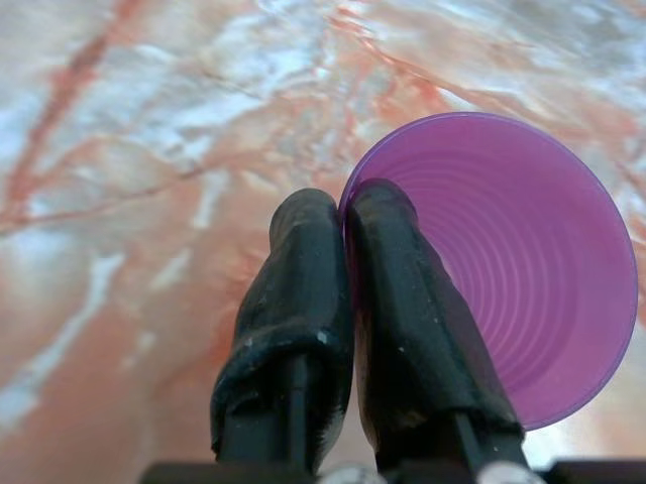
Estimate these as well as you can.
> What distance is the spot at (x=525, y=46) from the camera at?
1. 32 centimeters
2. 59 centimeters
1.
> What distance is the spot at (x=86, y=128) from the camera at?
1. 16 centimeters
2. 31 centimeters
3. 22 centimeters
4. 43 centimeters
3.
> What distance is the spot at (x=300, y=153) from the camera at?
1. 13 centimeters
2. 7 centimeters
3. 23 centimeters
3.
> What distance is the spot at (x=169, y=93) from the camera at?
1. 54 centimeters
2. 82 centimeters
3. 24 centimeters
4. 36 centimeters
3.
